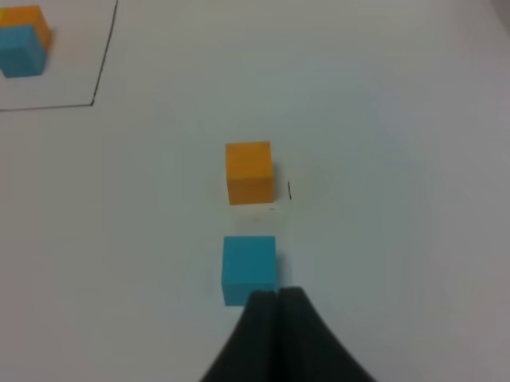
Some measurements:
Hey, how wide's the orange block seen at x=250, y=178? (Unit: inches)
1.5 inches
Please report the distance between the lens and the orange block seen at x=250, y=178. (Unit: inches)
15.9 inches
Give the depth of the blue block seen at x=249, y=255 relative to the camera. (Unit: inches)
14.3 inches
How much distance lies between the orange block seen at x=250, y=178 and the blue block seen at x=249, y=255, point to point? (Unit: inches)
2.8 inches
